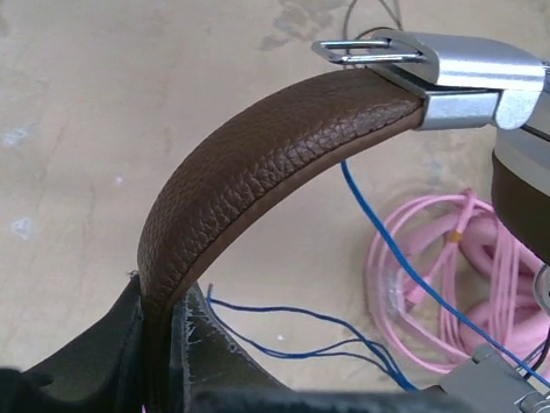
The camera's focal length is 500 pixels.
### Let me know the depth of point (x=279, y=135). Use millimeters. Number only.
105

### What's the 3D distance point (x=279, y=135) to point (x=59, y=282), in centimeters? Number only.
32.3

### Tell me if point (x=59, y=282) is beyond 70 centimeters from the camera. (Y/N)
N

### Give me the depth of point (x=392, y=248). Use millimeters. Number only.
521

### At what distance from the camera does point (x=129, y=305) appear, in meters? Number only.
0.110

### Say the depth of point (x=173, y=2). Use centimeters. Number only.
42.1

